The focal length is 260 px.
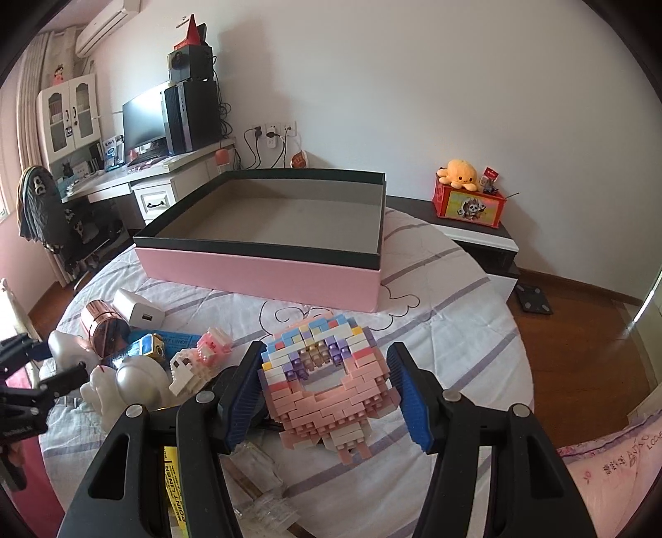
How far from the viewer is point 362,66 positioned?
858mm

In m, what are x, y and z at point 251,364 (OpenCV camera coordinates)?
(-0.029, 0.032, 0.094)

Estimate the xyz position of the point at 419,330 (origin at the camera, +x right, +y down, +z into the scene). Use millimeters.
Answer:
(77, 39, 200)

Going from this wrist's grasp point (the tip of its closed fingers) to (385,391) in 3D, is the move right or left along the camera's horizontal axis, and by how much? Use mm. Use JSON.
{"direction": "right", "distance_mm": 21}

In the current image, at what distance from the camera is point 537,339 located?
0.976m

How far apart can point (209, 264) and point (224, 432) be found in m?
0.193

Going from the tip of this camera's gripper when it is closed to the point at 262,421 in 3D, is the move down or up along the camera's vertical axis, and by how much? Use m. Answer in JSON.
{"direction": "down", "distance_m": 0.049}

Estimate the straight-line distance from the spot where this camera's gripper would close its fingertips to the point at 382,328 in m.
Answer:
0.088

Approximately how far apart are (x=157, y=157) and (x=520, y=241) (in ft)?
6.914

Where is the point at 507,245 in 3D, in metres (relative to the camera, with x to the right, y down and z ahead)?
(0.784, -0.163, 0.891)

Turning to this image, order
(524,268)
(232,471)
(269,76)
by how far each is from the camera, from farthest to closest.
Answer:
1. (524,268)
2. (269,76)
3. (232,471)

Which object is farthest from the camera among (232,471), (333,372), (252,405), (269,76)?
(269,76)

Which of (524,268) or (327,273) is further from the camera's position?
(524,268)

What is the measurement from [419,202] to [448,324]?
1.133 metres

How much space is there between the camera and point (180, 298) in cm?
23.8

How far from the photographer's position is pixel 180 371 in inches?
5.27

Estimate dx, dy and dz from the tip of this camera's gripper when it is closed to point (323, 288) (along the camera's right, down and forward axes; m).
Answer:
(-0.003, -0.032, 0.084)

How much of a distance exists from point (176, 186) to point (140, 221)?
4.443 feet

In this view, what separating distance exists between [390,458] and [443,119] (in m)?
1.304

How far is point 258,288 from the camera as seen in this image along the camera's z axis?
9.06 inches

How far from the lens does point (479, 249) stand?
37.83 inches

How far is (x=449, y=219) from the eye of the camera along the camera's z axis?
104.5 cm

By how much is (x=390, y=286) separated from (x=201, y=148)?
1.208 metres

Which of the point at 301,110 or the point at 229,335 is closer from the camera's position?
the point at 229,335

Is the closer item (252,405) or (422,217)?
(252,405)

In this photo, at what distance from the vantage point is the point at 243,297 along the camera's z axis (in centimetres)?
23.8

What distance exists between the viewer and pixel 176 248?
0.226 metres
